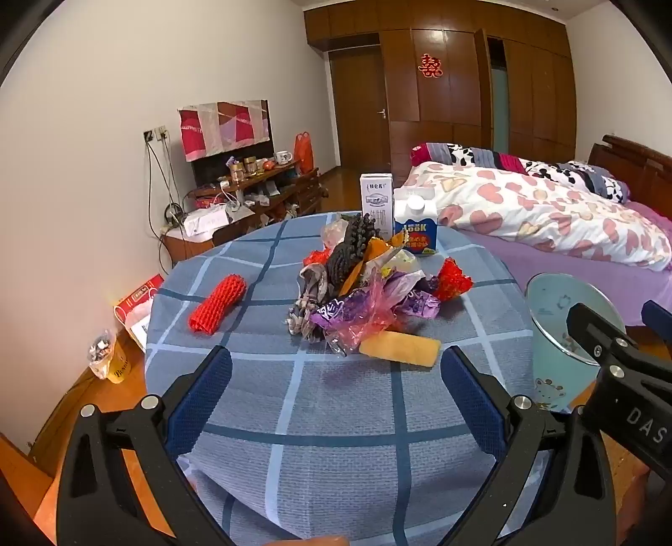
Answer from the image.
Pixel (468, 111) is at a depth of 95.6 in.
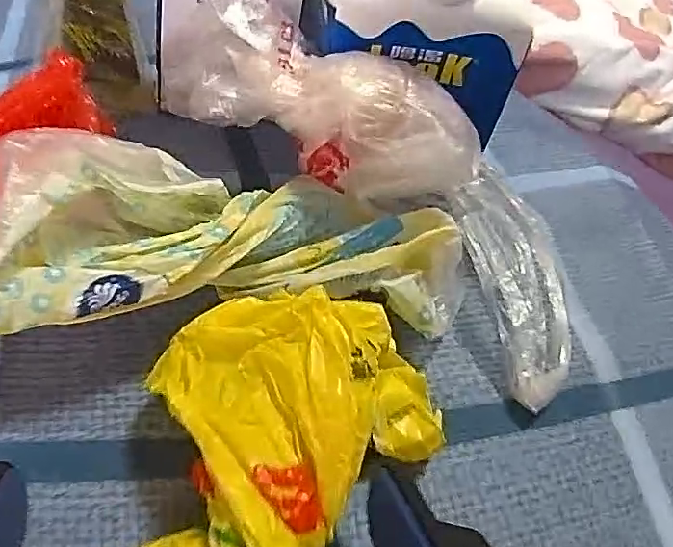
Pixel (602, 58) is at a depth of 25.0 in.
